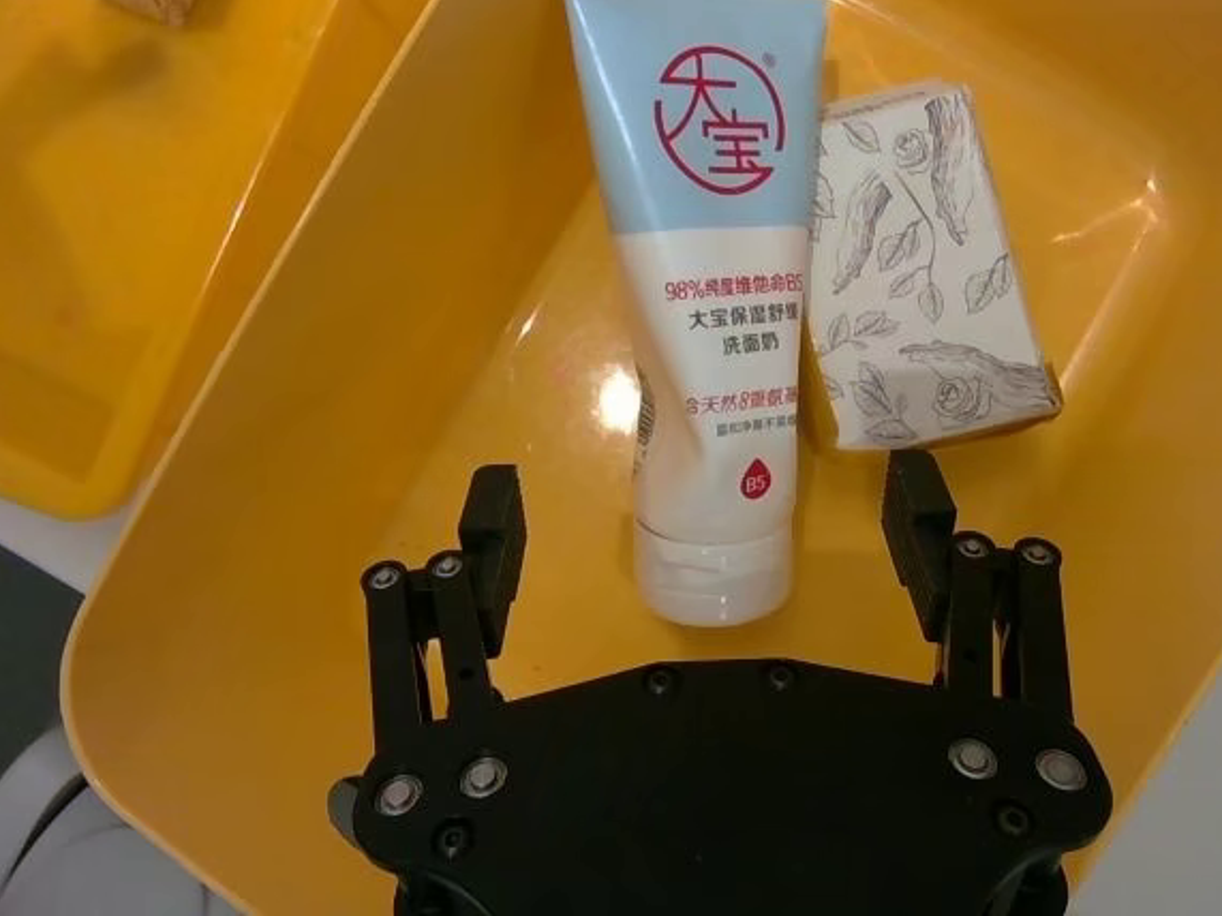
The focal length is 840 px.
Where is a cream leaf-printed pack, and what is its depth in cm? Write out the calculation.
Location: (925, 264)
Opposite edges: (868, 98), (953, 436)
Size in the image = √((953 - 868)² + (436 - 98)²) = 349 px
Physical size ≈ 9.1 cm
Depth = focal length · physical size / size in the image = 840 · 9.1 / 349 = 21.9 cm
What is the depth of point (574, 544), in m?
0.273
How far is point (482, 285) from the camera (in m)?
0.246
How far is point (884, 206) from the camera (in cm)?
21.8
